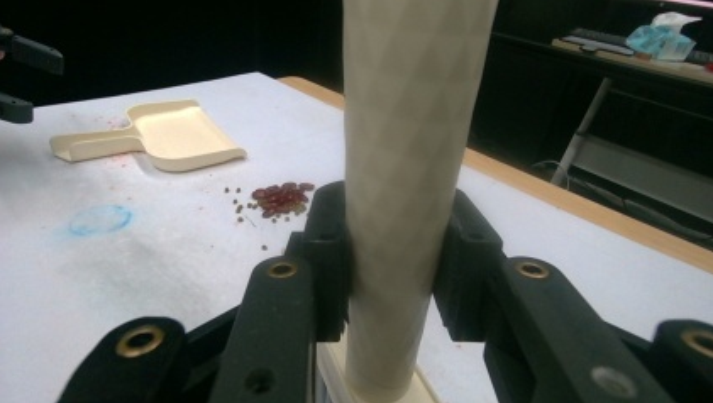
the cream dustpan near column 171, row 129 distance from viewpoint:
49.3 centimetres
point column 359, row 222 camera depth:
8.1 centimetres
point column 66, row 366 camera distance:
22.3 centimetres
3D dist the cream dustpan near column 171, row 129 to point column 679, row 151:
168.9 centimetres
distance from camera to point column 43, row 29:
92.2 centimetres
